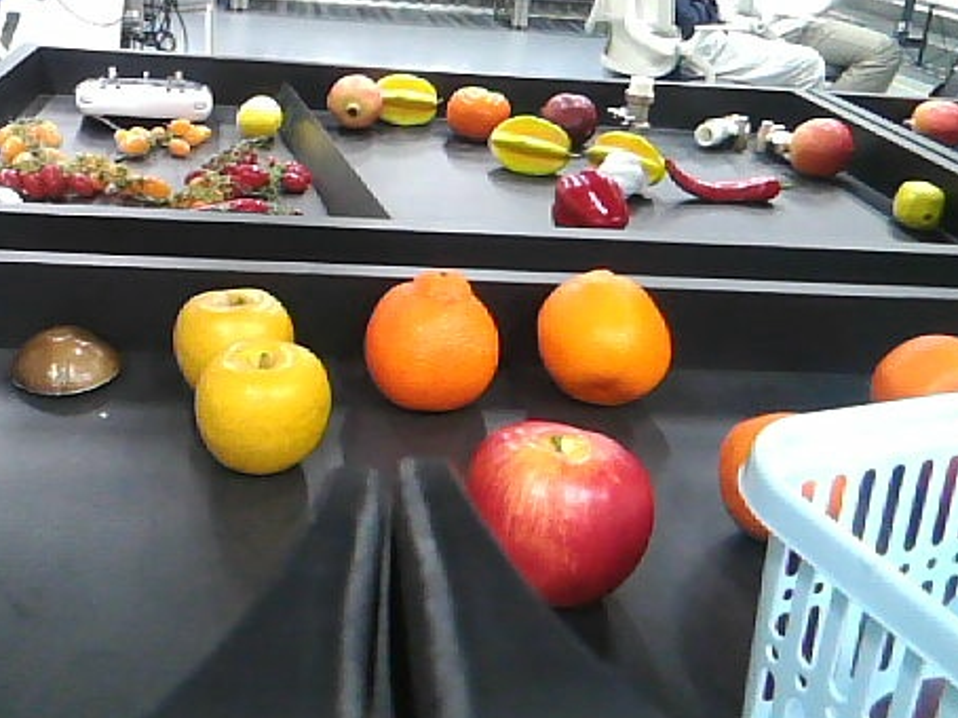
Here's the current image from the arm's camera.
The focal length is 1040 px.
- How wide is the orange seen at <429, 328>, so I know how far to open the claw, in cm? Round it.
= 9
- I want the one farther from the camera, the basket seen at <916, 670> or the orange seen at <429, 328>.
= orange
